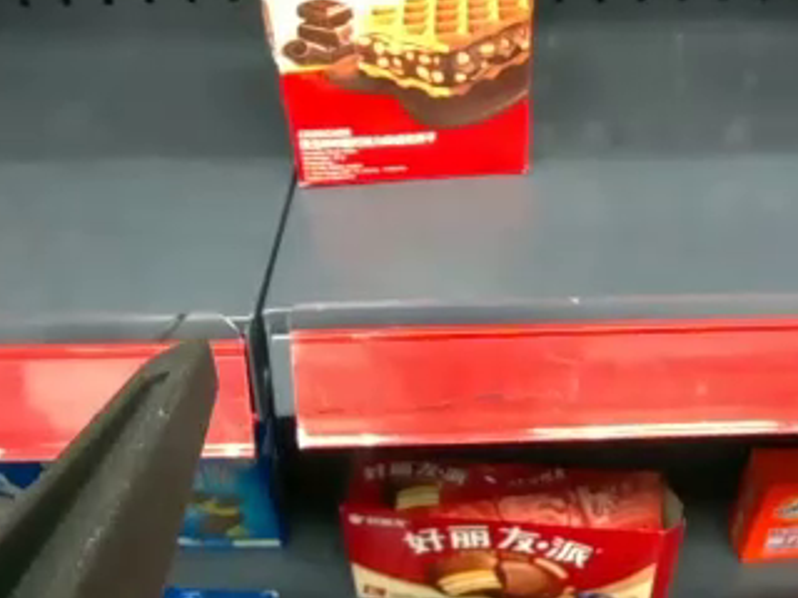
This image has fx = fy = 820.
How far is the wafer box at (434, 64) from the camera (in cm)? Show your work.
Real size ≈ 9.0 cm
Opposite edges: (278, 64), (529, 64)
Apparent size = 529 - 278 = 251 px
Distance = focal length · real size / apparent size = 820 · 9.0 / 251 = 29.4 cm
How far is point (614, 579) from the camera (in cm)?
58.0
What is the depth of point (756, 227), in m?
0.298
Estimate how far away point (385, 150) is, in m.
0.314
